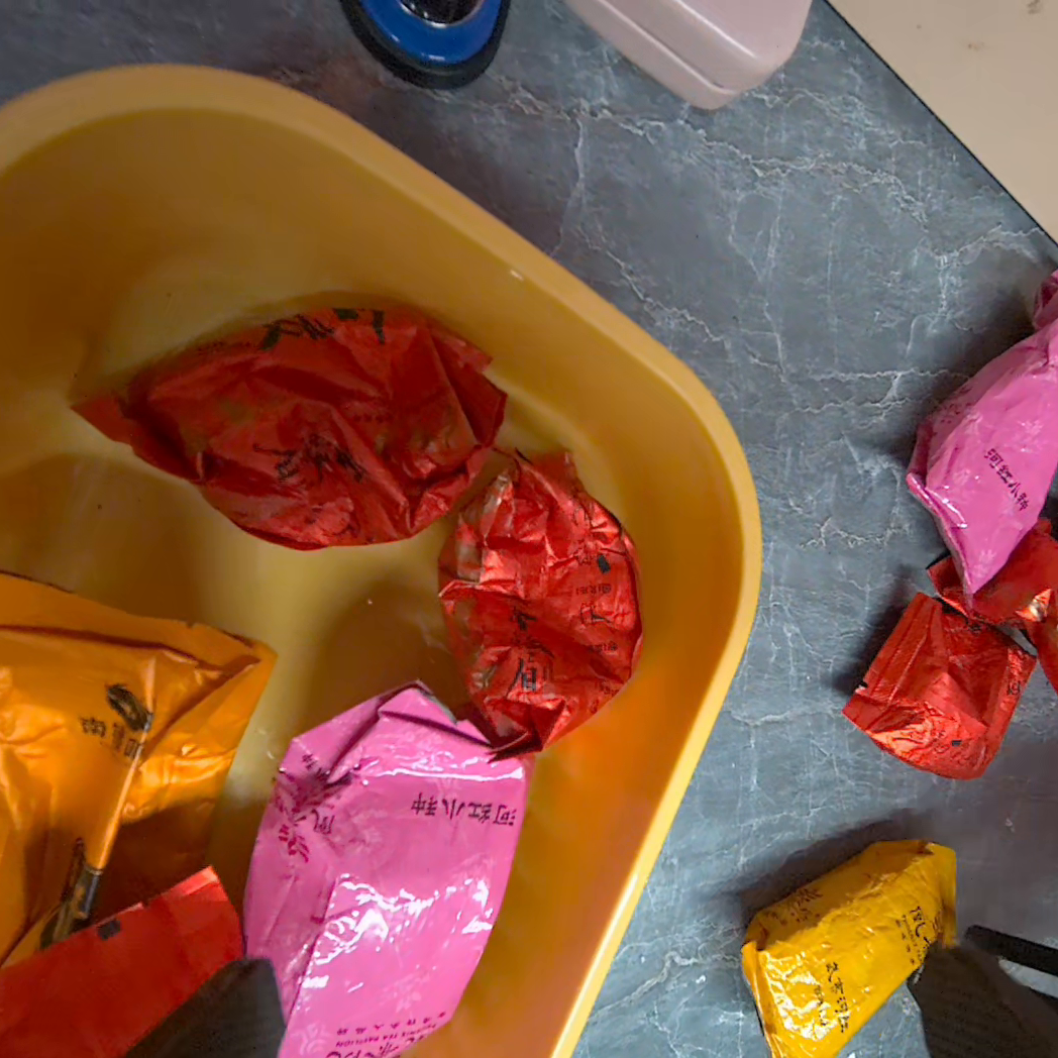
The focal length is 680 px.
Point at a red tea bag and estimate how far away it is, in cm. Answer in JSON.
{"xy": [937, 696], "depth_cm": 24.6}
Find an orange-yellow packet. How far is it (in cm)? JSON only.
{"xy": [836, 944], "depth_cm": 24.6}
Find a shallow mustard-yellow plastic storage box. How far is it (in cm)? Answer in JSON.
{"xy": [149, 204], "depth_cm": 12.7}
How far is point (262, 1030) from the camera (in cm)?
9.3
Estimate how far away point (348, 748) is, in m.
0.16
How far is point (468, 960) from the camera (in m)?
0.17
